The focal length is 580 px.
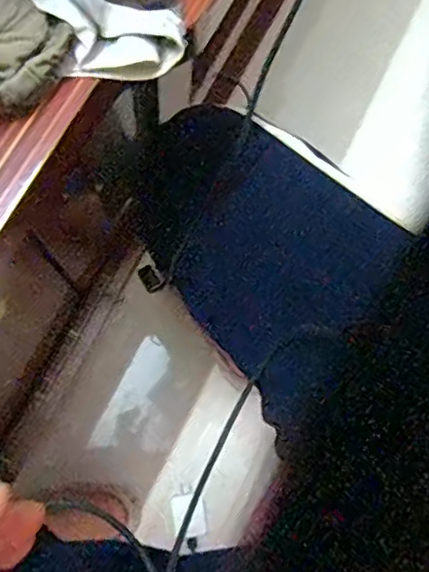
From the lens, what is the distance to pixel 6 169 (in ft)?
0.914

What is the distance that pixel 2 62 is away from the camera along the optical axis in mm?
264

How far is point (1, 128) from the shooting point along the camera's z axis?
27.9 centimetres

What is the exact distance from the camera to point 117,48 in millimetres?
278

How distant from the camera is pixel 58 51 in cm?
26.3

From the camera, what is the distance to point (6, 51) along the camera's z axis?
0.264 m
